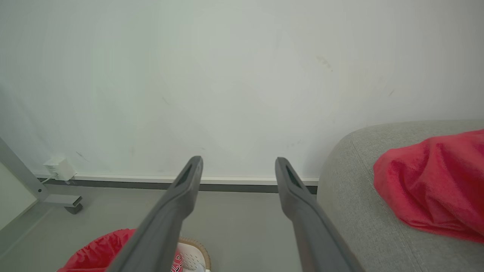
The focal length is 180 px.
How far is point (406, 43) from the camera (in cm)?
36.2
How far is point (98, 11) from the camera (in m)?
0.421
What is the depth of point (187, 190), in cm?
8.2
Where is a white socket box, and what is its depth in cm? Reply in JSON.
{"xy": [58, 168], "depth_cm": 74.0}
